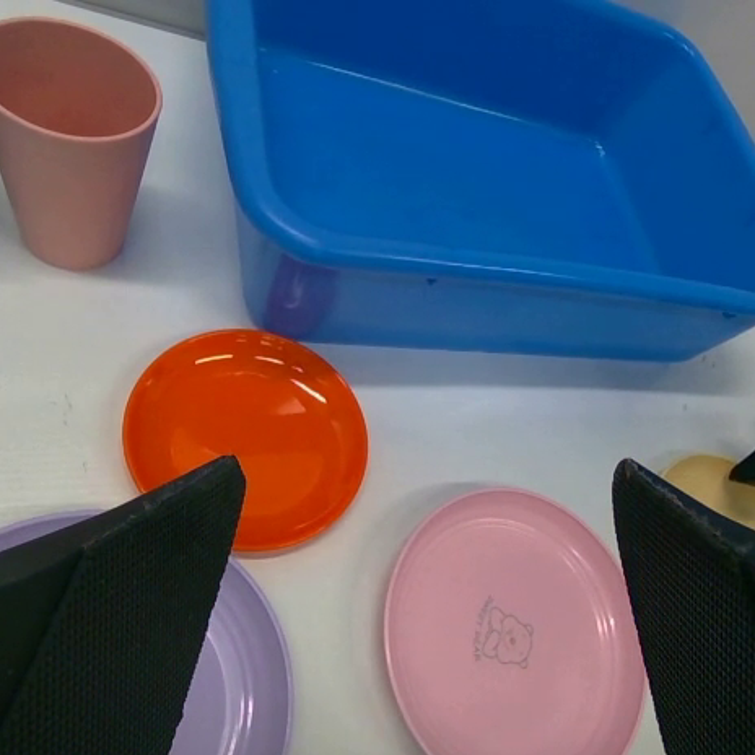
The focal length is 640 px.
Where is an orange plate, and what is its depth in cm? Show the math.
Position in the image: (248, 394)
Edges: (146, 371), (352, 499)
Apparent size = √((352 - 146)² + (499 - 371)²) = 243 px
Real size ≈ 15.0 cm
Distance from the camera = focal length × real size / apparent size = 640 × 15.0 / 243 = 39.5 cm
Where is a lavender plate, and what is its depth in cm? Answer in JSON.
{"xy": [233, 731], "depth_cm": 33.7}
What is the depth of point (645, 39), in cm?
67.5
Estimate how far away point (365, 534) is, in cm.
42.1
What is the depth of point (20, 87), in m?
0.35
